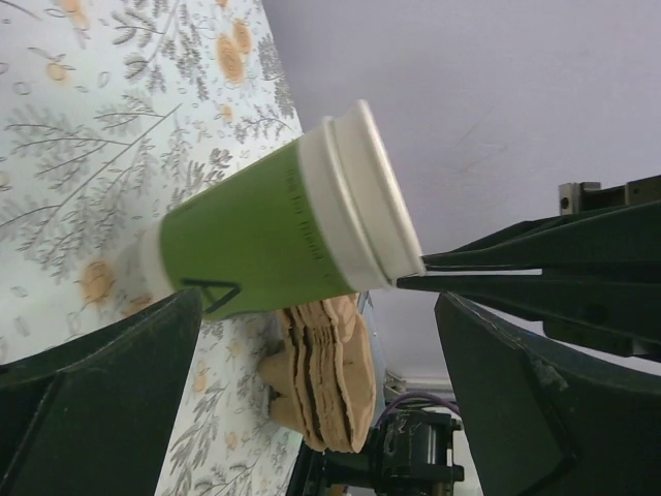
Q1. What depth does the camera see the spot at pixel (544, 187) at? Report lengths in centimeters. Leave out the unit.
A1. 51.0

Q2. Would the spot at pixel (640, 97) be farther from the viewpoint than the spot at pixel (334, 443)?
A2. yes

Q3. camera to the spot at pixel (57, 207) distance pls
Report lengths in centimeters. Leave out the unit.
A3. 19.4

